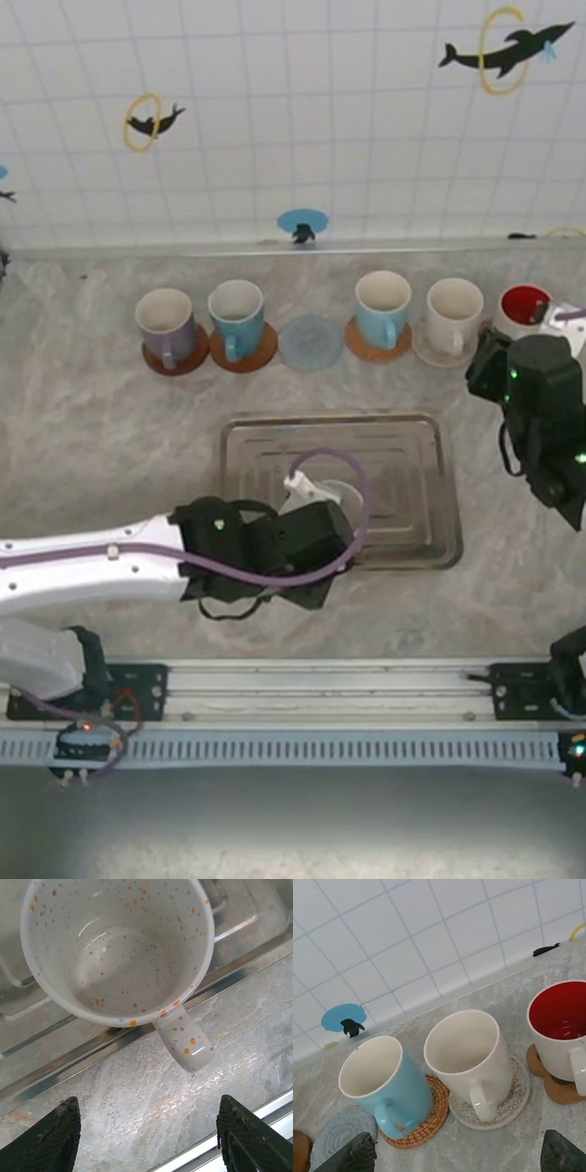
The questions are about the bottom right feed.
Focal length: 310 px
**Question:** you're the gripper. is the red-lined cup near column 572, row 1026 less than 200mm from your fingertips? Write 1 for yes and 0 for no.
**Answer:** 0

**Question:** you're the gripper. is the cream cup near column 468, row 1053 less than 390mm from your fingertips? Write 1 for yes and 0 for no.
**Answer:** 1

